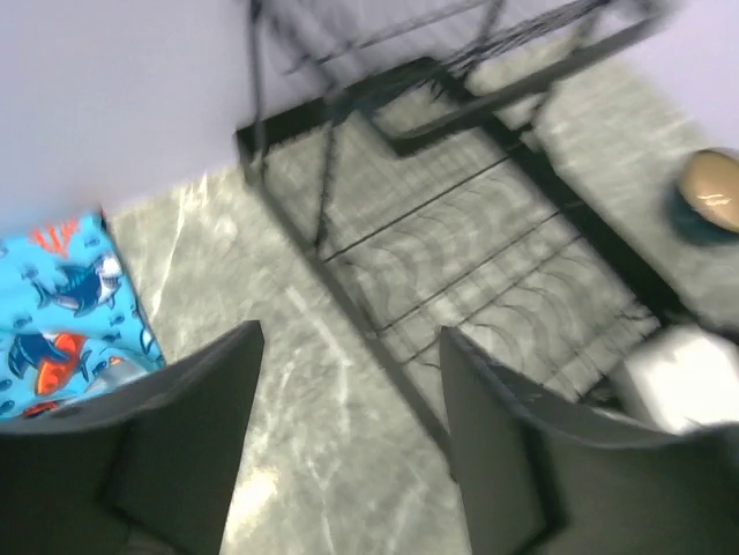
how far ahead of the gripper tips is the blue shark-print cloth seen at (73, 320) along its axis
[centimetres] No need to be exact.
15 cm.
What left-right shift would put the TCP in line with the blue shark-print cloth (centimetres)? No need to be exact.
Left 27 cm.
